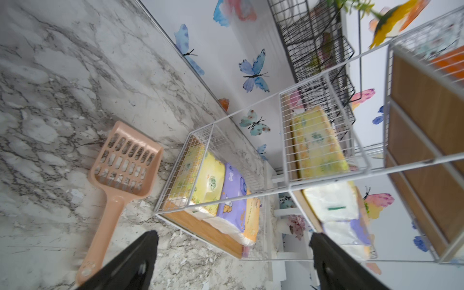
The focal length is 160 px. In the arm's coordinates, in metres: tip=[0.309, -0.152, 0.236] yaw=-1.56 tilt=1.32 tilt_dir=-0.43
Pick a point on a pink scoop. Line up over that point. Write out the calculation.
Pink scoop: pixel (120, 173)
Going straight down, the gripper lands at: (71, 253)
Error right in the image ~ 0.014 m
Error up in the image ~ 0.101 m
Image right, in the arm's axes = (cos(yaw), sin(yaw)) = (cos(-1.56), sin(-1.56)) = (0.011, -1.000)
Image up, in the arm's axes = (-sin(yaw), cos(yaw)) = (1.000, 0.011)
Move = error right * image right + error up * image up = 0.014 * (0.011, -1.000) + 0.101 * (1.000, 0.011) = (0.101, -0.013) m
Goal = tip + move = (0.309, -0.152) + (0.101, -0.013) = (0.410, -0.165) m
Distance to move = sqrt(0.101**2 + (-0.013)**2) = 0.102 m
Lined up to begin with (within 0.02 m)? 0.102 >= 0.02, so no
